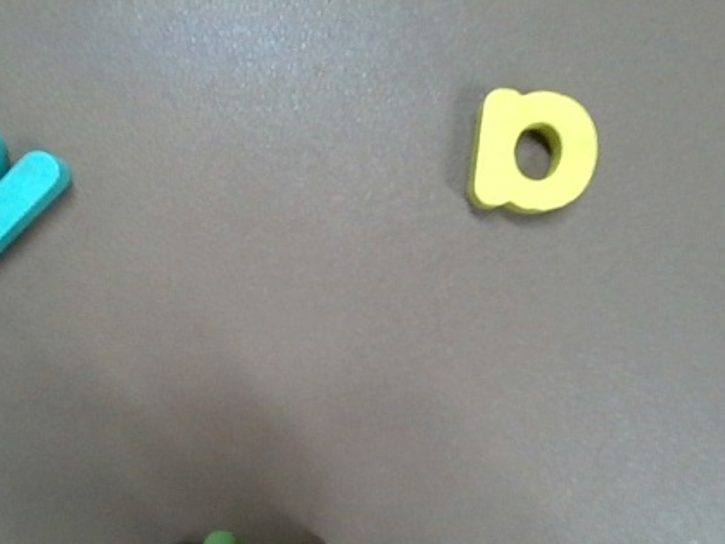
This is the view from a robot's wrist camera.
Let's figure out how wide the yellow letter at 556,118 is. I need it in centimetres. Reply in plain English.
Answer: Measured across, the yellow letter at 556,118 comes to 2.6 cm.
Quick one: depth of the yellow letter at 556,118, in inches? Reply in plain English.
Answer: The yellow letter at 556,118 appears at a camera distance of 5.5 in.
